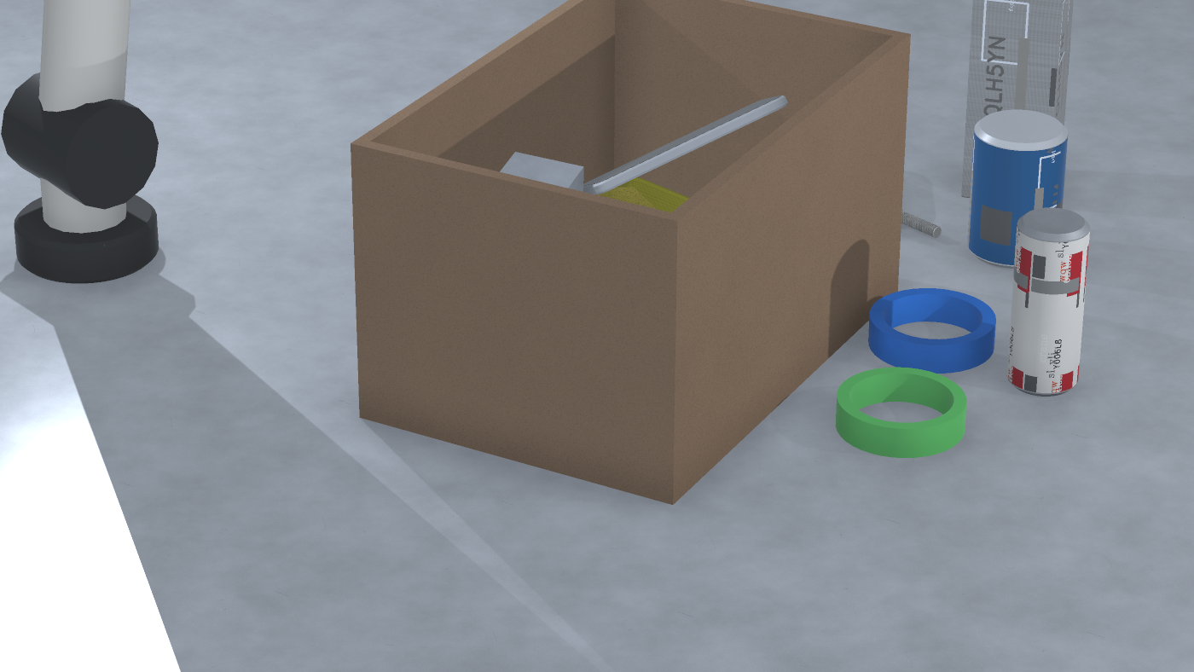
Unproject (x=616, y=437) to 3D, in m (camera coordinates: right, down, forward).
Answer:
(0.013, 0.071, 2.349)

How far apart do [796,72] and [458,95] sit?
0.953ft

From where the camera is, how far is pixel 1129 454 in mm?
2415

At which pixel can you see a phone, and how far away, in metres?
(684, 145), 2.442 metres

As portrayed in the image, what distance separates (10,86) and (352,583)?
36.24 inches

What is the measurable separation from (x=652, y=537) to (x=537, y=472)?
120mm

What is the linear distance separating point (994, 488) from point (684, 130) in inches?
17.90

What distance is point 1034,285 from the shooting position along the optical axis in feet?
8.039

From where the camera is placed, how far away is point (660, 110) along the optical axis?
2.673 meters

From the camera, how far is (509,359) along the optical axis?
236.8 centimetres

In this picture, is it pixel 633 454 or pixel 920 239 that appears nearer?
pixel 633 454

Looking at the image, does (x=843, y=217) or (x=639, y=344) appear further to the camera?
(x=843, y=217)

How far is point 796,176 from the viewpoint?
241.2 centimetres

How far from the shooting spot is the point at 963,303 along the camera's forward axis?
8.470 feet

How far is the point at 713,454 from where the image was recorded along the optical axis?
2.392 meters

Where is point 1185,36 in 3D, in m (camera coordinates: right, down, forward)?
(0.547, -0.279, 3.121)

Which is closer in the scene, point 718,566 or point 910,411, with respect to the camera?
point 718,566

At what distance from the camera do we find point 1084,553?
229.3 cm
